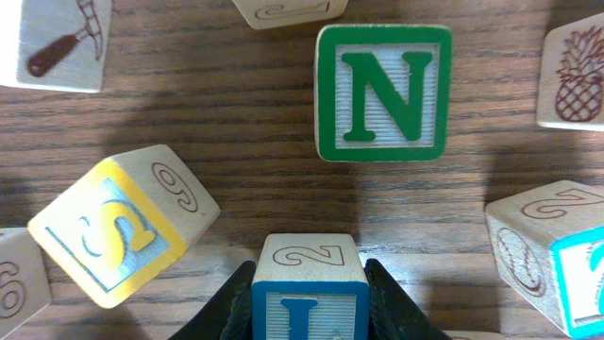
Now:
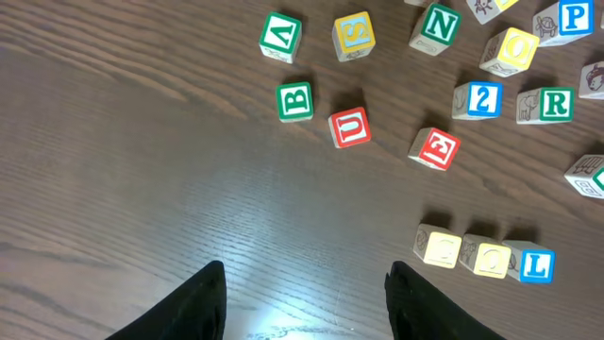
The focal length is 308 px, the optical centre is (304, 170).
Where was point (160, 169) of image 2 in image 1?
out of view
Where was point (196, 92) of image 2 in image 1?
out of view
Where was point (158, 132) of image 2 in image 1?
out of view
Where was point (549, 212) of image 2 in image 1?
out of view
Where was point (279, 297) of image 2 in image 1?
out of view
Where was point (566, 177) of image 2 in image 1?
out of view
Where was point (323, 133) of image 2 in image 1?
out of view
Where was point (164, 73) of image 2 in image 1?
out of view
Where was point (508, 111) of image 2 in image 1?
out of view
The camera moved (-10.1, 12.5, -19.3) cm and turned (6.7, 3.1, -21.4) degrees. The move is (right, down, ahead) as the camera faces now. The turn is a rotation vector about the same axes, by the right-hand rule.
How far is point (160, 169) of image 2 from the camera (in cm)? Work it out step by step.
Same point in image 1: out of view, so can't triangulate
Estimated depth ≈ 30.3 cm
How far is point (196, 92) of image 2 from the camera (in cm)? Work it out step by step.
Same point in image 1: out of view, so can't triangulate
Estimated depth ≈ 29.7 cm
